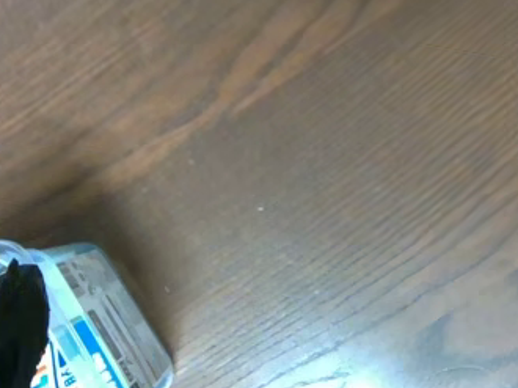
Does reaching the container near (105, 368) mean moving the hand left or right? Left, as far as I can tell.
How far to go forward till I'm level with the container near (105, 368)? Looks like 4.8 in.
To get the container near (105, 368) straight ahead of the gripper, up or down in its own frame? Shift down.
